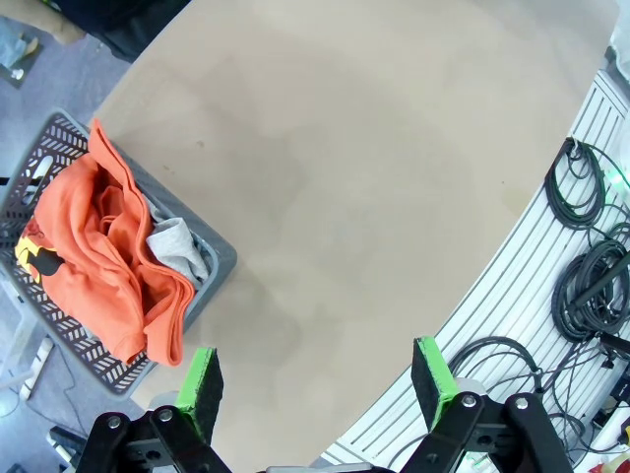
Measured from the camera, the spot at pixel (430, 109) is 18 inches away.
In camera coordinates, the spot at pixel (428, 328) has a depth of 18 inches.
Looking at the spot at pixel (571, 165) and the spot at pixel (453, 287), the camera sits closer to the spot at pixel (453, 287).
The scene depth at the spot at pixel (139, 189) is 13 inches.
Of the spot at pixel (606, 272) and the spot at pixel (129, 368), the one nearer the lens is the spot at pixel (129, 368).
The 3D distance between the spot at pixel (453, 287) and the spot at pixel (606, 272) comes to 16 inches.
